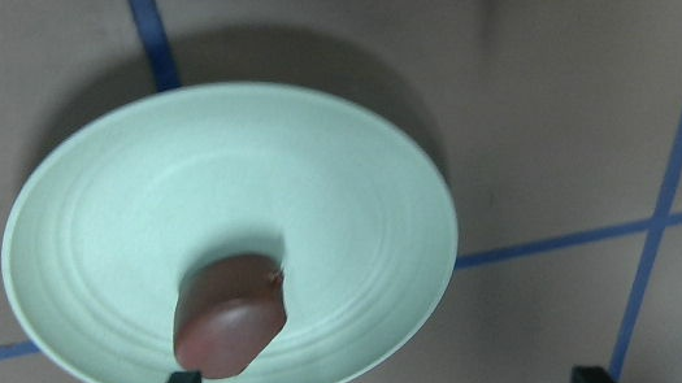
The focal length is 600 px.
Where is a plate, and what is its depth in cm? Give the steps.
Position in the image: (190, 178)
Edges: (3, 246), (455, 246)
Apparent size = 455 − 3 = 452 px
True size ≈ 19.1 cm
Depth = focal length × true size / apparent size = 600 × 19.1 / 452 = 25.4 cm
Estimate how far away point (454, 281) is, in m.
0.34
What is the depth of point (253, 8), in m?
0.23
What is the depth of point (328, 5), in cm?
23.2
